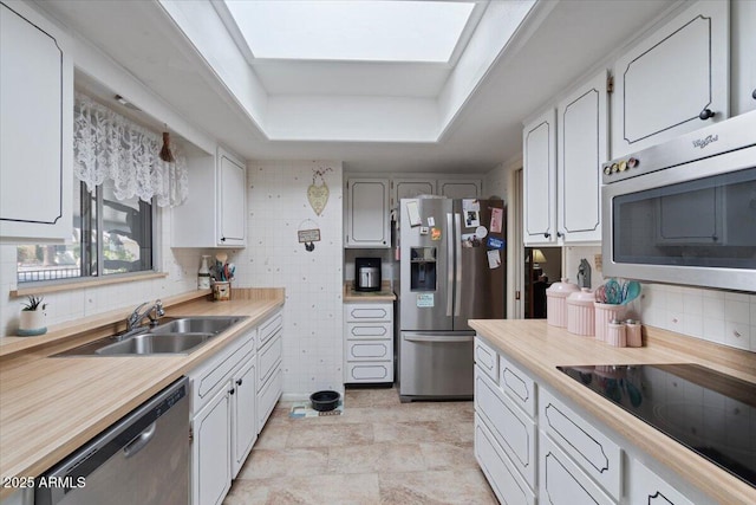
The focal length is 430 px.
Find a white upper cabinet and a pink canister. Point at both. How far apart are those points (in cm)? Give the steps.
White upper cabinet: pixel (581, 161), depth ≈ 173.9 cm
Pink canister: pixel (559, 302), depth ≈ 200.7 cm
Difference across the image ≈ 60.5 cm
Depth difference = 200.7 − 173.9 = 26.8 cm
Distance = √(difference across the image² + depth difference²) = √(60.5² + 26.8²) = 66.2 cm
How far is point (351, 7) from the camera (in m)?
1.903
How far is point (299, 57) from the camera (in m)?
2.155
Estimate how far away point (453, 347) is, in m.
3.011
